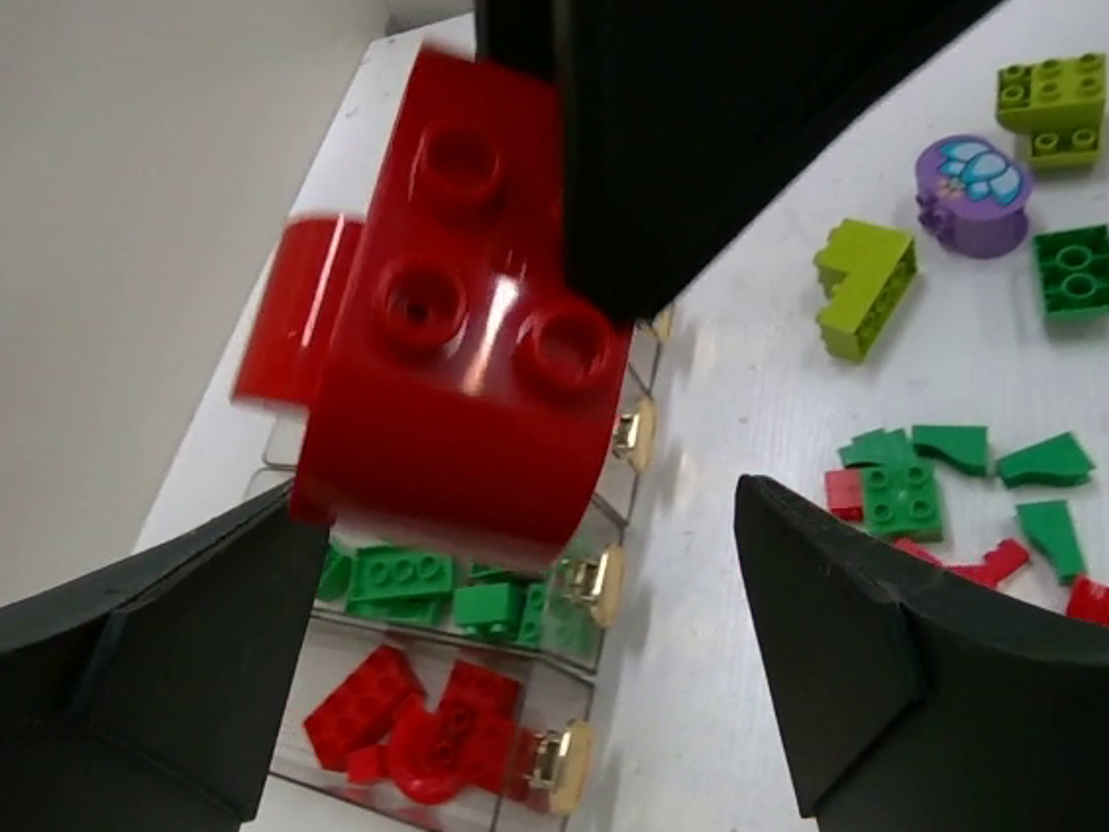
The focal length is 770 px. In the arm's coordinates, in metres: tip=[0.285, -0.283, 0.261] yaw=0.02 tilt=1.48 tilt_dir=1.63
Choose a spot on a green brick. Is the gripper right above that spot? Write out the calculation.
Green brick: at (1080, 275)
Going straight down, the gripper lands at: (525, 492)
Error right in the picture ≈ 0.166 m
Error up in the picture ≈ 0.174 m
Picture right, in the arm's axes = (cos(yaw), sin(yaw)) = (cos(0.02), sin(0.02)) = (1.000, 0.020)
Picture up, in the arm's axes = (-sin(yaw), cos(yaw)) = (-0.020, 1.000)
Move = error right × picture right + error up × picture up = 0.166 × (1.000, 0.020) + 0.174 × (-0.020, 1.000) = (0.163, 0.177) m
Goal = tip + move = (0.285, -0.283) + (0.163, 0.177) = (0.448, -0.106) m
Length of the move = √(0.163² + 0.177²) = 0.241 m
Lined up (within 0.02 m)? 0.241 ≥ 0.02, so no
